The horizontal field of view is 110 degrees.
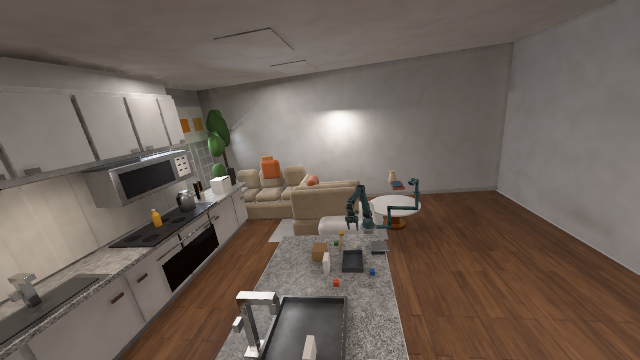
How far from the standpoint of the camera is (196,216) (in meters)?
3.27

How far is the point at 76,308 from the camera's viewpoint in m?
1.96

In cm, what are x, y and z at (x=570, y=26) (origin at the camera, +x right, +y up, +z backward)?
(351.9, 215.7, -316.9)

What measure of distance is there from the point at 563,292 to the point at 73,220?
211.54 inches

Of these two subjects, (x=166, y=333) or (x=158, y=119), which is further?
(x=158, y=119)

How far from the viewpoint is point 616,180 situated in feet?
8.97

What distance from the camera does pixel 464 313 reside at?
234.8cm

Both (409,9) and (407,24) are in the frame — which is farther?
(407,24)

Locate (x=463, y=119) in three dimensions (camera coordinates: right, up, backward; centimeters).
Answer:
(305.8, 128.9, -480.6)

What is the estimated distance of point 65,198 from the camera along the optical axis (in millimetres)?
2396

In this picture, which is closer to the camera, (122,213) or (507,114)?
(122,213)

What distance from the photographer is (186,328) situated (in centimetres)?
257.6

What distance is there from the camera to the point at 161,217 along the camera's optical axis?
337.9 centimetres

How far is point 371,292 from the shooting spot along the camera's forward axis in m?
1.58

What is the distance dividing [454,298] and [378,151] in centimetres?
339.0

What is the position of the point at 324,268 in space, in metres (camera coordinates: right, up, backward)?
(0.036, -0.705, -1.797)

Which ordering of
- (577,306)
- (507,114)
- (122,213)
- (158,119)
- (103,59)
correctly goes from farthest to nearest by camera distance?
(507,114) → (158,119) → (122,213) → (103,59) → (577,306)

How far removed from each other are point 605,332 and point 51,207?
17.665ft

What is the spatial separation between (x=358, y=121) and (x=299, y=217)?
8.655 feet

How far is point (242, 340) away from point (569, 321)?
9.740 ft

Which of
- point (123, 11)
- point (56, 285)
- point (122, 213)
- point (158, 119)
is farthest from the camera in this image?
point (158, 119)

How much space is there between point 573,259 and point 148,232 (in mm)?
5469

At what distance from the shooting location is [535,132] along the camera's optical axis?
392.0 centimetres
